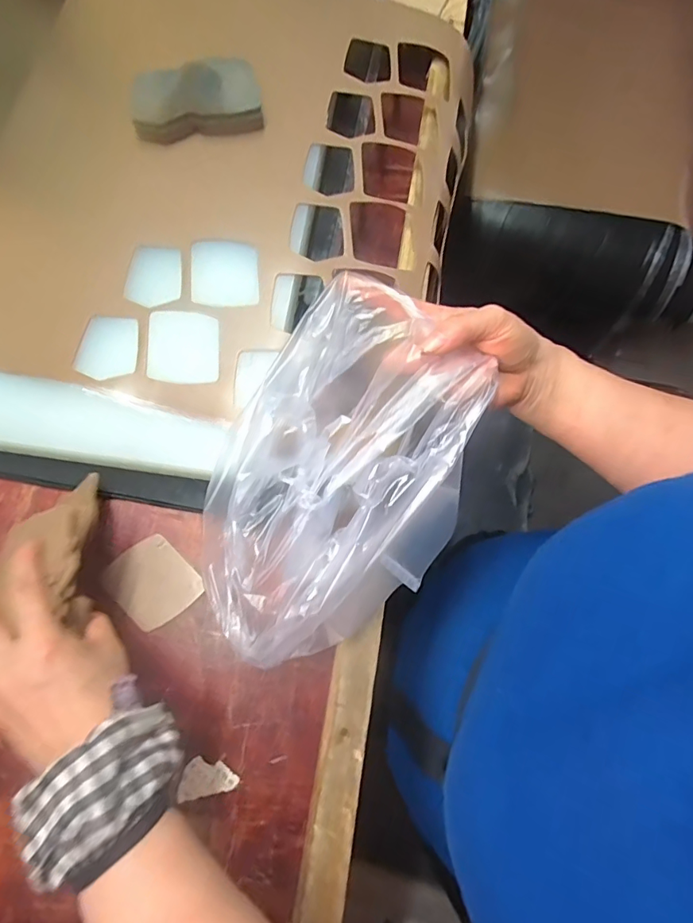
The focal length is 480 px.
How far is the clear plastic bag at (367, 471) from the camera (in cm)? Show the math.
Endpoints: (421, 313), (225, 639)
True span ≈ 26.8 cm
Span in the image = √((421 − 225)² + (639 − 313)²) = 380 px
Distance from the camera = focal length × true span ÷ span in the image = 480 × 26.8 ÷ 380 = 33.9 cm
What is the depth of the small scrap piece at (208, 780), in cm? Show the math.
Endpoints: (177, 794), (240, 778)
True span ≈ 4.9 cm
Span in the image = √((240 − 177)² + (794 − 778)²) = 65 px
Distance from the camera = focal length × true span ÷ span in the image = 480 × 4.9 ÷ 65 = 36.2 cm
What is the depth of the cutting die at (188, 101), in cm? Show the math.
Endpoints: (130, 109), (260, 91)
True span ≈ 12.8 cm
Span in the image = √((260 − 130)² + (109 − 91)²) = 131 px
Distance from the camera = focal length × true span ÷ span in the image = 480 × 12.8 ÷ 131 = 46.9 cm
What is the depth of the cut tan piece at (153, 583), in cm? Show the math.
Endpoints: (125, 550), (180, 615)
True span ≈ 7.1 cm
Span in the image = √((180 − 125)² + (615 − 550)²) = 85 px
Distance from the camera = focal length × true span ÷ span in the image = 480 × 7.1 ÷ 85 = 40.1 cm
